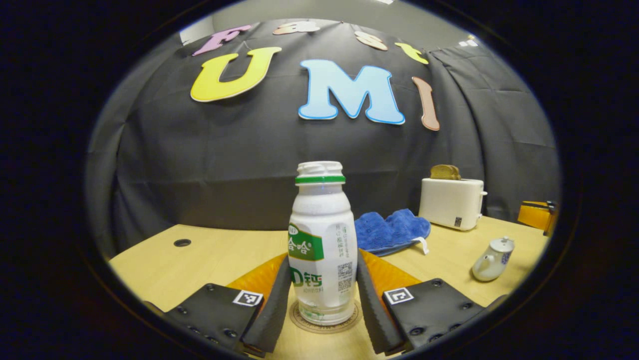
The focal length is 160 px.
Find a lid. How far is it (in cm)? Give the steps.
Location: (318, 171)
Opposite edges: (298, 173), (341, 172)
Apparent span = √((341 - 298)² + (173 - 172)²) = 43 px
Physical span ≈ 3.2 cm
Depth = focal length × physical span / apparent span = 160 × 3.2 / 43 = 11.9 cm
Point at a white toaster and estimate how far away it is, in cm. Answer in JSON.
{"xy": [451, 196], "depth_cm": 38.6}
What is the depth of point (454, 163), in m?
0.61
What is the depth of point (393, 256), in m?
0.30
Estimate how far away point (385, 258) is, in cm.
29.9
